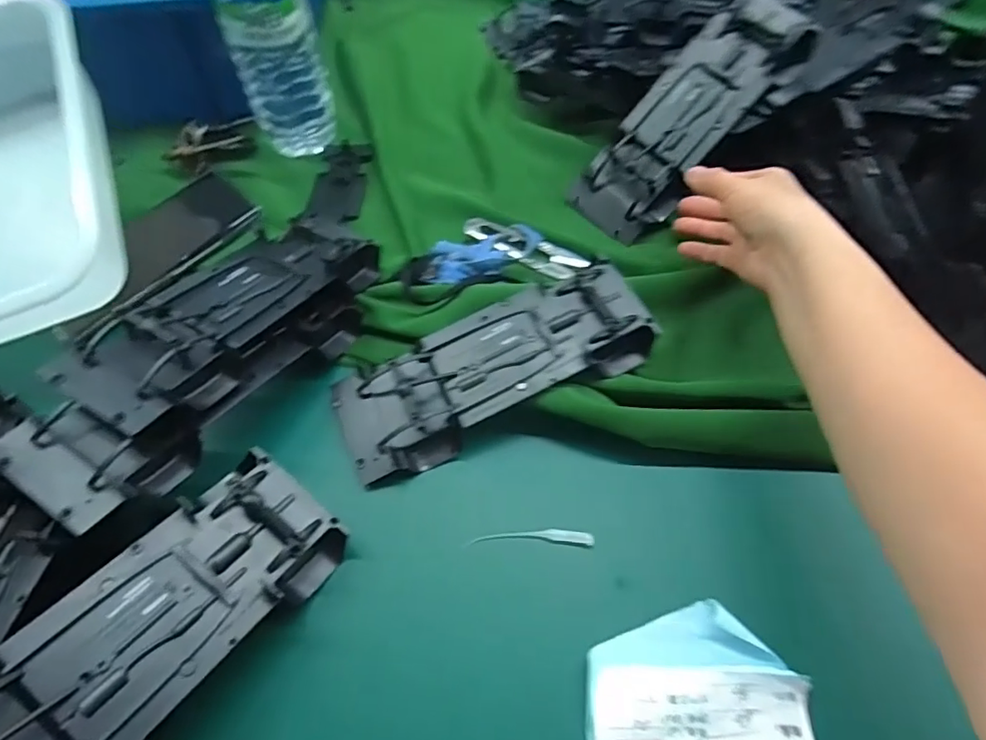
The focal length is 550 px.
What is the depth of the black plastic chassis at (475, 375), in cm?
33.3
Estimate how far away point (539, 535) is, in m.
0.297
